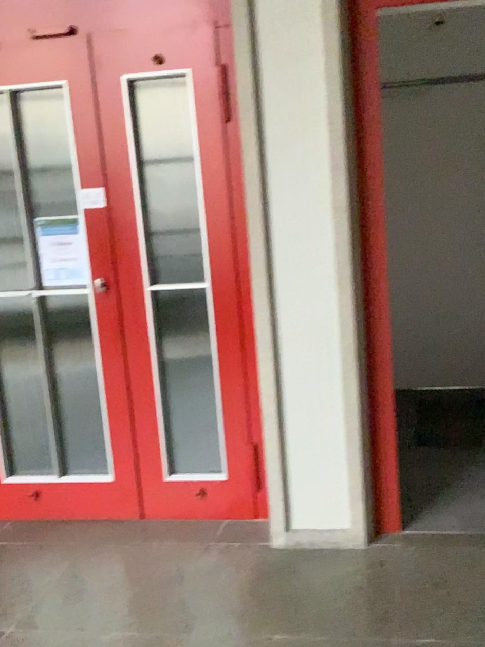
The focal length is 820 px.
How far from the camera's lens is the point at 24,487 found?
3.85 m

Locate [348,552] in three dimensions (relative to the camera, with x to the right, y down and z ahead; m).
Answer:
(0.43, 0.93, 3.27)

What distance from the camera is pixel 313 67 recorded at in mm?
3008

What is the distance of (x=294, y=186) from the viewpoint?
311 cm

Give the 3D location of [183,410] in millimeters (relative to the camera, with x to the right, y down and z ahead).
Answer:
(-269, 393, 3726)

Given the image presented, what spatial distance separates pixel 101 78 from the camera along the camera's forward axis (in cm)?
343

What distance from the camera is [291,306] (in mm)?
3187

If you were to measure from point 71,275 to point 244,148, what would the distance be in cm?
101

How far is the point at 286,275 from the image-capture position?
3.17m

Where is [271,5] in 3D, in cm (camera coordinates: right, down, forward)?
(11, -117, 301)

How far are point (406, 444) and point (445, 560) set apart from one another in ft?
4.45

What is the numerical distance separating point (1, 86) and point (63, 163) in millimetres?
415

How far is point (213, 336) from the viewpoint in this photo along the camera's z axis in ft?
11.4

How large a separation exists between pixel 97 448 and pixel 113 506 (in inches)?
10.8

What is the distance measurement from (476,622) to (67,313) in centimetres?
213

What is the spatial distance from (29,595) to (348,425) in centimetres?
140

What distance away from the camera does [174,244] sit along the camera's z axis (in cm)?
352

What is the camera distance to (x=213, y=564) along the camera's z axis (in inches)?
129
